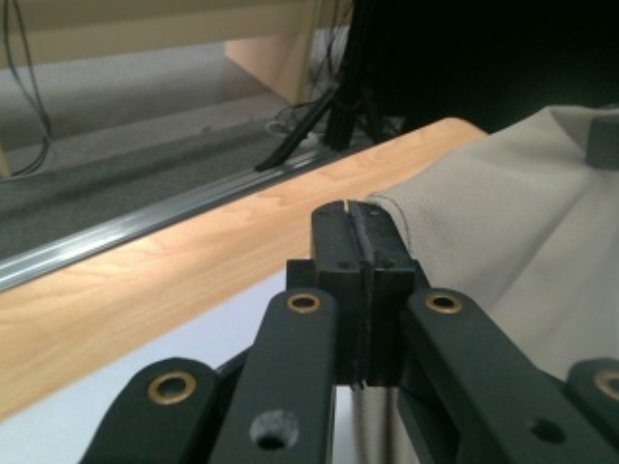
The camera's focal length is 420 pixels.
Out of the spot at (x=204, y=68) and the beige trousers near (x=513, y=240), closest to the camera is the beige trousers near (x=513, y=240).
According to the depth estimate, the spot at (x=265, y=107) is 1.9m from the camera.
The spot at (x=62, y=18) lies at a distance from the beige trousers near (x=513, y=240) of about 1.4m.
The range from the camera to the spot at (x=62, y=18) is 1.1m.
